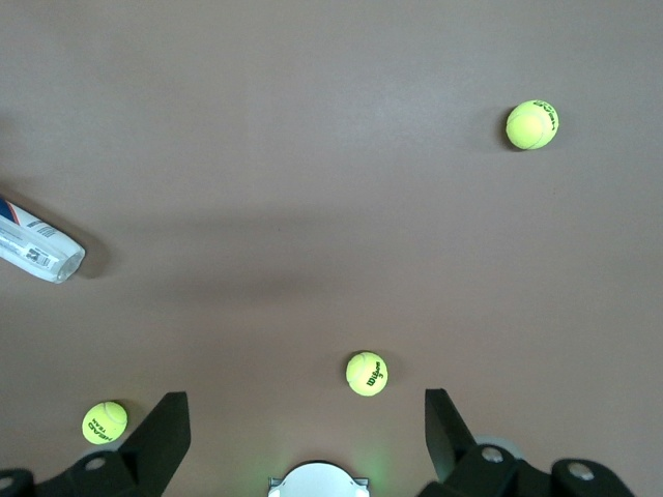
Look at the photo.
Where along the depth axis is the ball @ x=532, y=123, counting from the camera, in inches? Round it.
Approx. 21 in
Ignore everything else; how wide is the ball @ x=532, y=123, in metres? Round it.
Approx. 0.07 m
